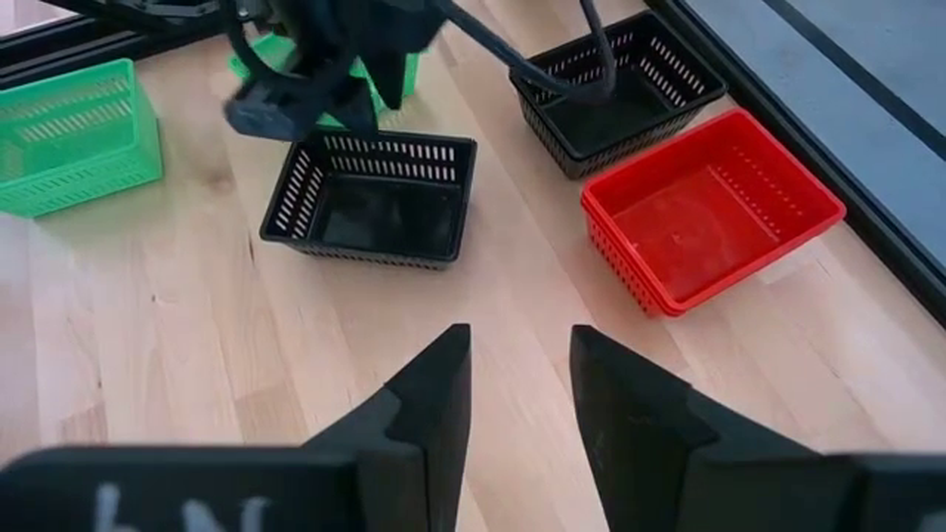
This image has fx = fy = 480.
I'm wondering whether the red basket at column 714, row 201 is less wide than 30 centimetres. Reply YES or NO.
Answer:
YES
Estimate the true distance between the red basket at column 714, row 201 and the green basket at column 80, row 145. Answer in cm. Leave out the unit.
Answer:
60.8
